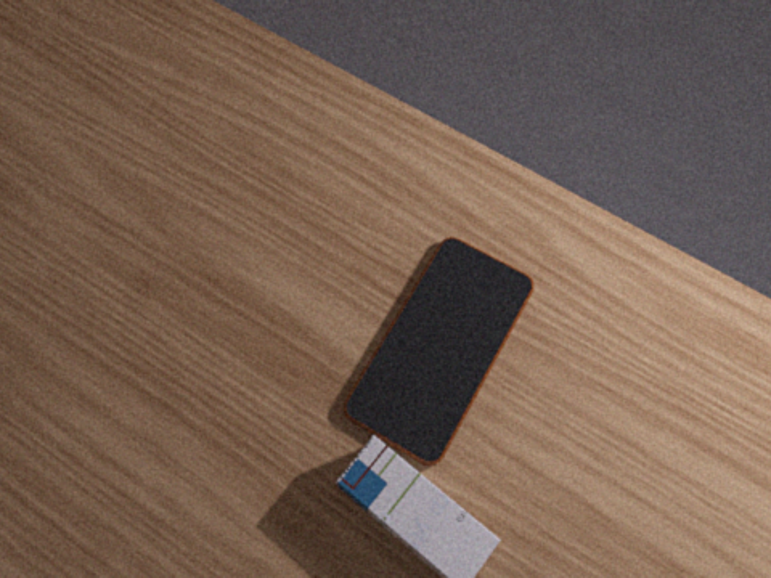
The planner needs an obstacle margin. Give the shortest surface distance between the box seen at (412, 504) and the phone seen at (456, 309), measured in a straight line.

around 0.4 centimeters

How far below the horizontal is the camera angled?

around 69 degrees

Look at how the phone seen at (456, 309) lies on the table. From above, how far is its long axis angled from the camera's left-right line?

around 60 degrees

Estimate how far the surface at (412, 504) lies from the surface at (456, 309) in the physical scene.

around 13.9 centimeters

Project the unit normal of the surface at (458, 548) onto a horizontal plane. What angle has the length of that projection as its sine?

around 0 degrees

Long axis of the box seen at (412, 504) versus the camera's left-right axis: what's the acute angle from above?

around 39 degrees

